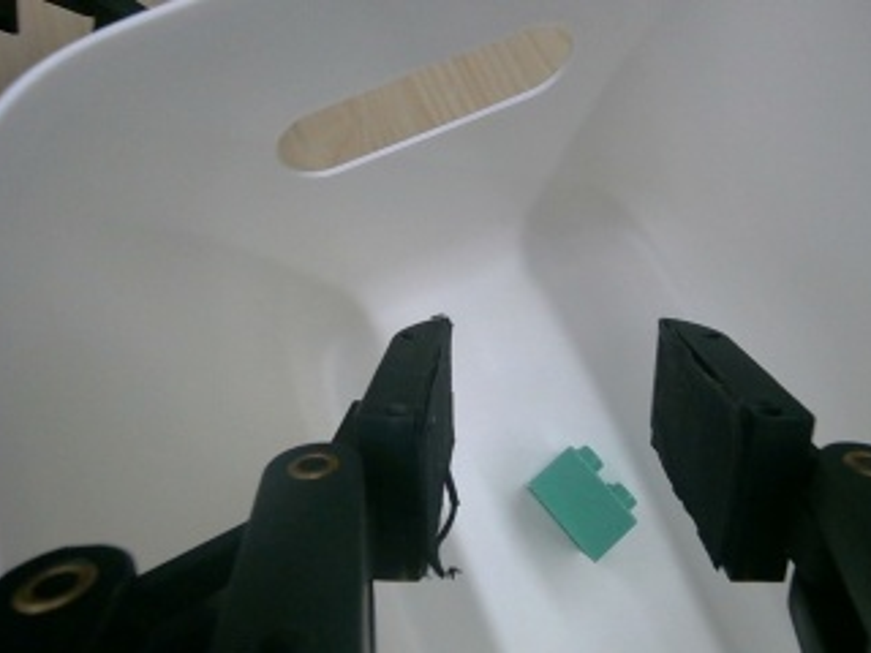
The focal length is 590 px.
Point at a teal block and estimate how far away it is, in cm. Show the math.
Position in the image: (589, 504)
Endpoints: (552, 461), (618, 537)
Apparent span = sqrt((618 - 552)^2 + (537 - 461)^2) = 101 px
Actual span: about 3.0 cm
Distance from the camera = focal length * actual span / apparent span = 590 * 3.0 / 101 = 17.5 cm
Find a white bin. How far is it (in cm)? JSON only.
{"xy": [782, 172], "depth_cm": 16.5}
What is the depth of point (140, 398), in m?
0.13
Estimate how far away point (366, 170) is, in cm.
17.0
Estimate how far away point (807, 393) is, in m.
0.20
